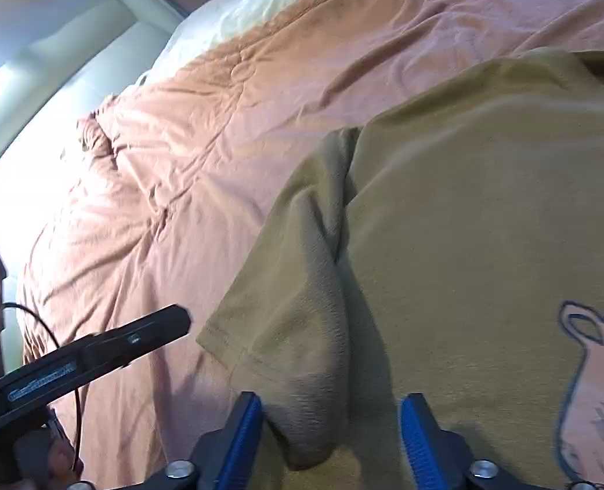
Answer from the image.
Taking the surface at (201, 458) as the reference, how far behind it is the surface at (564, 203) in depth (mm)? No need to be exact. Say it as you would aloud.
fifty-three millimetres
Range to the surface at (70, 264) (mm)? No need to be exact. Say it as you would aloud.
five hundred thirty-three millimetres
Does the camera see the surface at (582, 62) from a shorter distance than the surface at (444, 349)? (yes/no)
no
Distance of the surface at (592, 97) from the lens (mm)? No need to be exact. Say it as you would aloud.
one hundred fifty millimetres
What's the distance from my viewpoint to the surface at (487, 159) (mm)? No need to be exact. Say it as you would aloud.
one hundred sixty-four millimetres
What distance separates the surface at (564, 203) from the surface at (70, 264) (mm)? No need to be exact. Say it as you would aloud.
six hundred thirty-four millimetres
